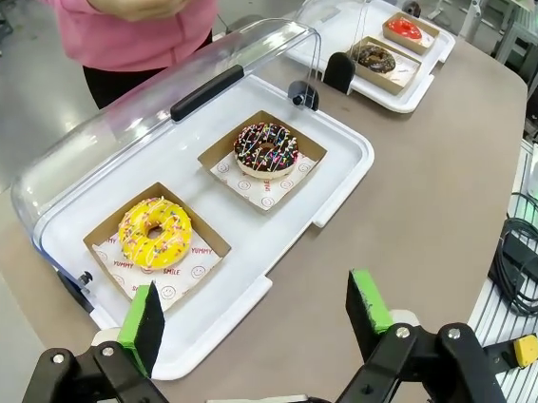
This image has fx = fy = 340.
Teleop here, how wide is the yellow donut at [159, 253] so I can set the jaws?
9.1 cm
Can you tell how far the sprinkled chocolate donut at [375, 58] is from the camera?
65.7 cm
